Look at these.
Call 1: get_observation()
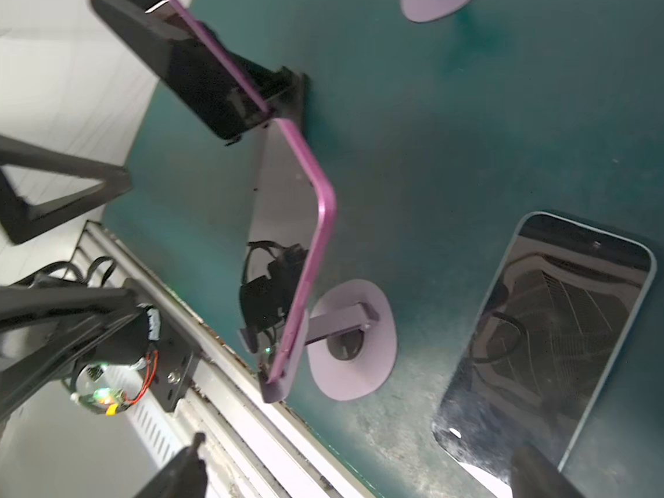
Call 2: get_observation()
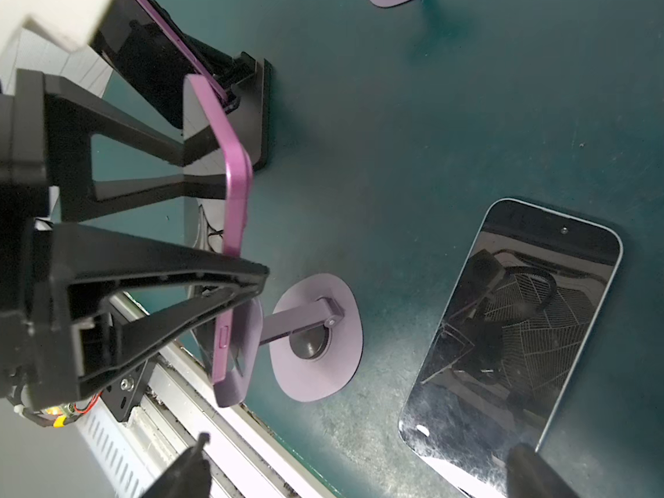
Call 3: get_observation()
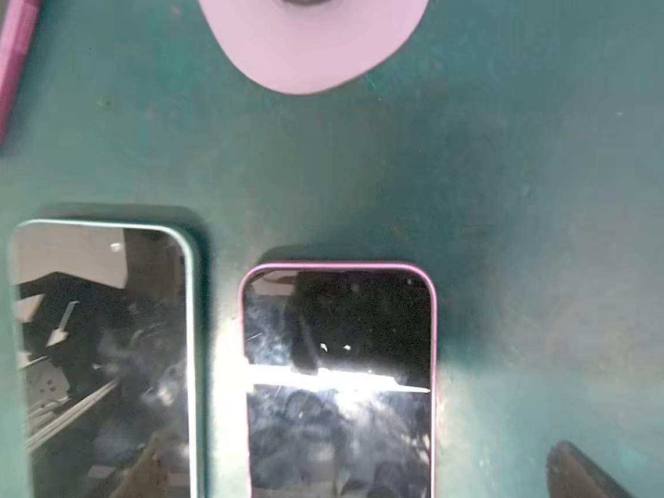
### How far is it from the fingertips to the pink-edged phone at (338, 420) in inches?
2.2 in.

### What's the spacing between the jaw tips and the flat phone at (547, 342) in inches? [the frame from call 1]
6.4 in.

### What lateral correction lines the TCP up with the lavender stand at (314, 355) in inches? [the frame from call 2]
1.1 in to the left.

